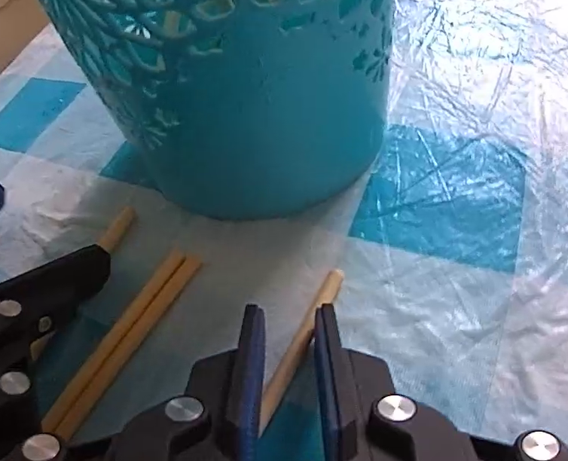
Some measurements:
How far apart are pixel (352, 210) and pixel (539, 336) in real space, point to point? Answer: Just about 73 mm.
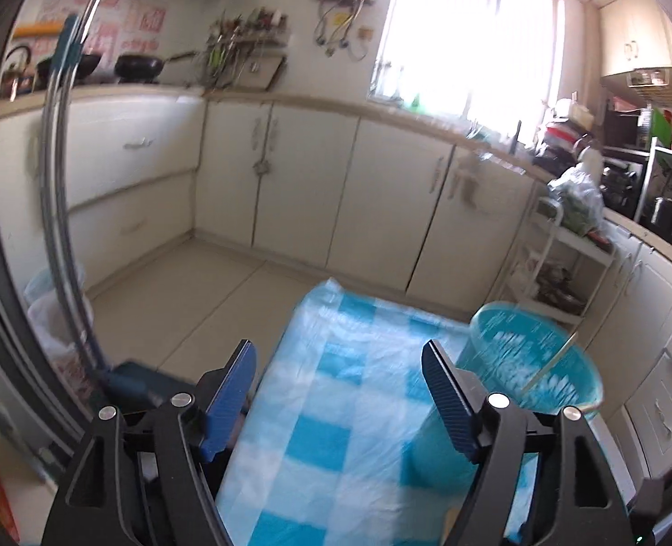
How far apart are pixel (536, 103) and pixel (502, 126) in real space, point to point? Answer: Just about 316 mm.
